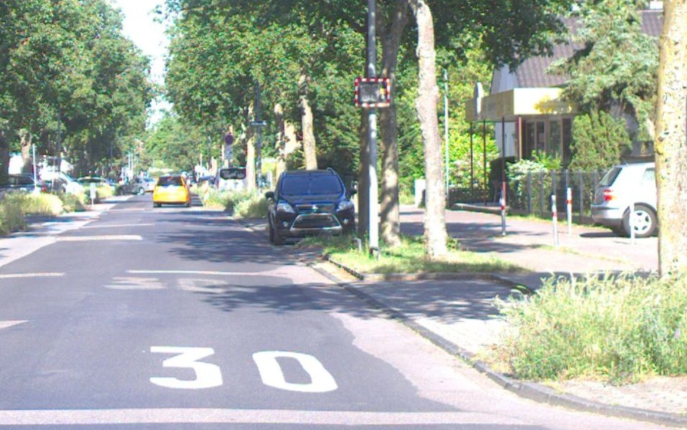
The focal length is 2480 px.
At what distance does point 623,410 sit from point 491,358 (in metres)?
4.46

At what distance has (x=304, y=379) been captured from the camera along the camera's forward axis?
18513mm

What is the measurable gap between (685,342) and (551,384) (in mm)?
1072

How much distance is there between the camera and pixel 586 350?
17.6 meters

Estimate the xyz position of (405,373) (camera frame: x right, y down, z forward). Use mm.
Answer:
(477, 1211, 19259)

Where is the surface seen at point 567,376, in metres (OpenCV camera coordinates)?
(1.58, 1.12, 17.59)

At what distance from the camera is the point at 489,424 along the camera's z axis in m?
15.0

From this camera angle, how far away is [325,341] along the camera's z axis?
2266 cm

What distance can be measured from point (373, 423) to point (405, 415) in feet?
3.11

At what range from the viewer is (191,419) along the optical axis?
589 inches

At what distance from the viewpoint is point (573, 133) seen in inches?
3056

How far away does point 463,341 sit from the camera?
22699mm

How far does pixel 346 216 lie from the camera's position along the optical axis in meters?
54.9

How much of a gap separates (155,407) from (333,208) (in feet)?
129

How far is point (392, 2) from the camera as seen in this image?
44.8 m

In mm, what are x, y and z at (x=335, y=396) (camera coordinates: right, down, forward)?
(-57, 1231, 17003)
